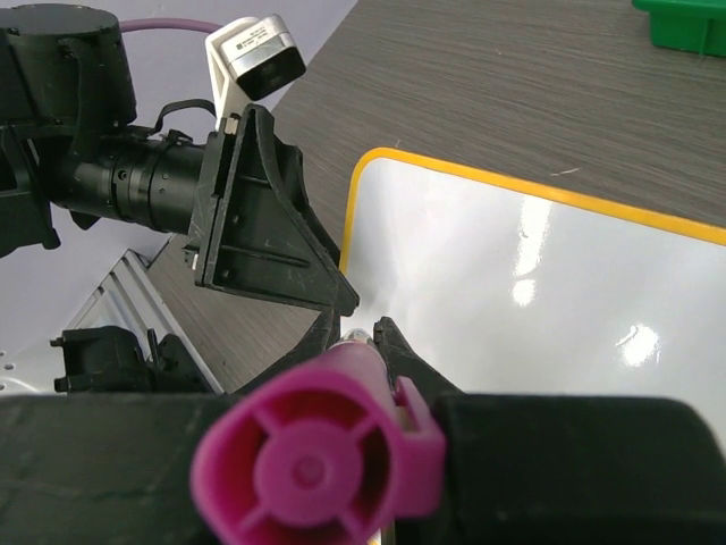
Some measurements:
Say which is nearer to the lens: the surface at 307,112 or the surface at 287,60.
the surface at 287,60
The surface at 398,296: more than 0.1 meters from the lens or not?
yes
Find the distance between the surface at 107,348 and the camera.
about 0.398 meters
